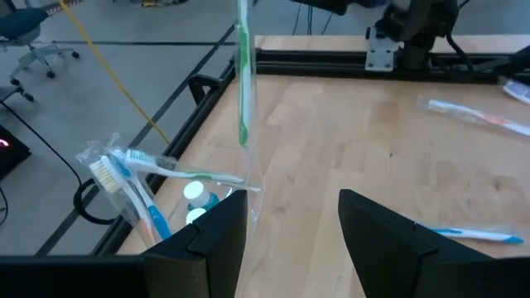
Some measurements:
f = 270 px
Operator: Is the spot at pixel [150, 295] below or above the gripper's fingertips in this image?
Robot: In the image, the spot at pixel [150, 295] is below the gripper's fingertips.
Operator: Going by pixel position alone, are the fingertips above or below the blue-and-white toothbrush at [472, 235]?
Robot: In the picture, the fingertips are above the blue-and-white toothbrush at [472, 235].
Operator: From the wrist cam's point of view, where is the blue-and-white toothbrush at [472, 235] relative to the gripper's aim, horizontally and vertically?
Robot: Shift 21.8 cm to the right and 13.3 cm down.
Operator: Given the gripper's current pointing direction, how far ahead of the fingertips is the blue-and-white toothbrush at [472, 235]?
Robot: Approximately 15.0 cm.
